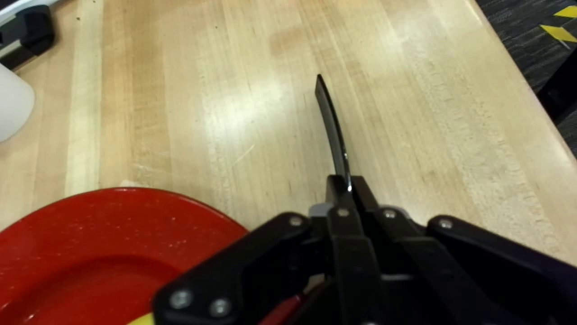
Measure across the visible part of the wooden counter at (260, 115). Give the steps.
Physical span ~ 35.2 cm
Edge pixels: (36, 102), (559, 134)
Apparent span = sqrt((559 - 36)**2 + (134 - 102)**2) = 524 px
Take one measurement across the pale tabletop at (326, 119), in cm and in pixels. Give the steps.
Physical span ~ 35.2 cm
Edge pixels: (36, 102), (559, 134)
Apparent span = sqrt((559 - 36)**2 + (134 - 102)**2) = 524 px
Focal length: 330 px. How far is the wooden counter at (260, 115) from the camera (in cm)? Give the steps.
Distance from the camera = focal length * physical span / apparent span = 330 * 35.2 / 524 = 22.2 cm
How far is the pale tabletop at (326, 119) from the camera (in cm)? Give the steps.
Distance from the camera = focal length * physical span / apparent span = 330 * 35.2 / 524 = 22.2 cm
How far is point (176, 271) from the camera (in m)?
0.17
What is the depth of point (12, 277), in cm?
17.8
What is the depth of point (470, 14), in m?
0.20
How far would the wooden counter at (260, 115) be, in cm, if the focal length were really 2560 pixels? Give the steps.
Distance from the camera = focal length * physical span / apparent span = 2560 * 35.2 / 524 = 172.0 cm
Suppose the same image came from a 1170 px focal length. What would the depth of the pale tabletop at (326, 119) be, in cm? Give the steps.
Distance from the camera = focal length * physical span / apparent span = 1170 * 35.2 / 524 = 78.6 cm
